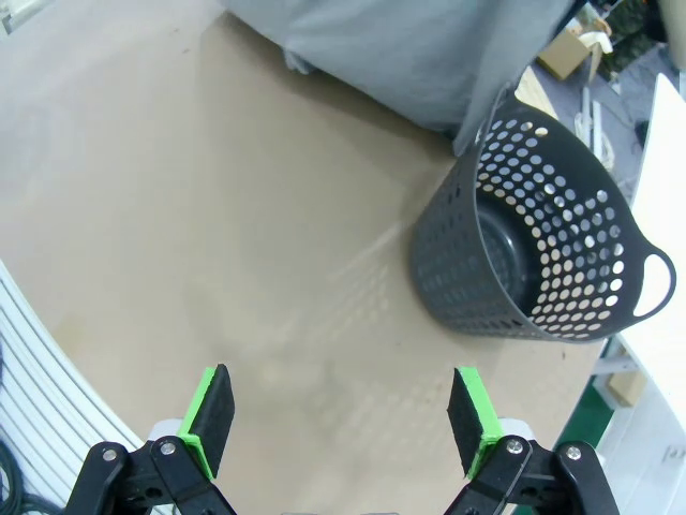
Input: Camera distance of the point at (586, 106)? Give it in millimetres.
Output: 1992 millimetres
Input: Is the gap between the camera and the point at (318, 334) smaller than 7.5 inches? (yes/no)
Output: No
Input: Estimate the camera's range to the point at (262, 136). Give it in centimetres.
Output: 49.4 centimetres
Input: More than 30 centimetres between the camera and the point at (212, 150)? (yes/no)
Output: Yes
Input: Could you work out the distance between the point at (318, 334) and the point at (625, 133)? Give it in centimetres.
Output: 273.6 centimetres
